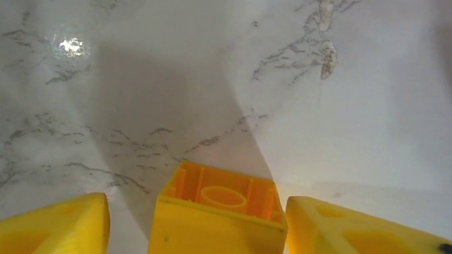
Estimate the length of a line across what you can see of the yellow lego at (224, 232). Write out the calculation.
Actual span ≈ 3.1 cm
Opposite edges: (152, 220), (285, 242)
Apparent span = √((285 − 152)² + (242 − 220)²) = 135 px
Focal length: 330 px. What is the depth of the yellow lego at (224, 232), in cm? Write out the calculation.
Distance from the camera = focal length × actual span / apparent span = 330 × 3.1 / 135 = 7.6 cm
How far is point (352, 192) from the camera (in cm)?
10.3
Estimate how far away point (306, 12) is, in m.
0.103
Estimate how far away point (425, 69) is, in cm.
9.9
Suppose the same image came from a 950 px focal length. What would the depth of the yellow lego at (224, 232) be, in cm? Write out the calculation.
Distance from the camera = focal length × actual span / apparent span = 950 × 3.1 / 135 = 21.8 cm
